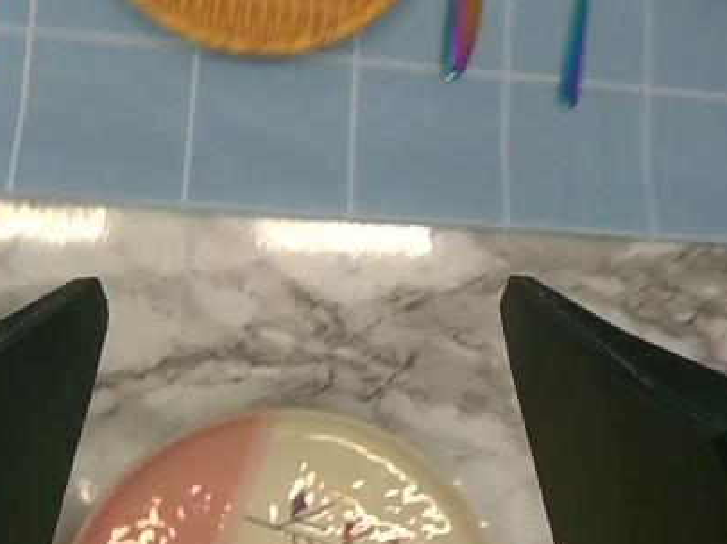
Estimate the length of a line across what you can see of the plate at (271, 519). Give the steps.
Real span ~ 18.1 cm
Edges: (90, 518), (477, 518)
Span in the image = 477 - 90 = 387 px
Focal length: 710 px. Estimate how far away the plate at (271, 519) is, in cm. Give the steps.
Depth = focal length * real span / span in the image = 710 * 18.1 / 387 = 33.2 cm
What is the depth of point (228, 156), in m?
0.354
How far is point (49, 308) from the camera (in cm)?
12.4
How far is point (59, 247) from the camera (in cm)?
34.4
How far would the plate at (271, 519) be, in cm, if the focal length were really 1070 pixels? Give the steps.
Depth = focal length * real span / span in the image = 1070 * 18.1 / 387 = 50.0 cm
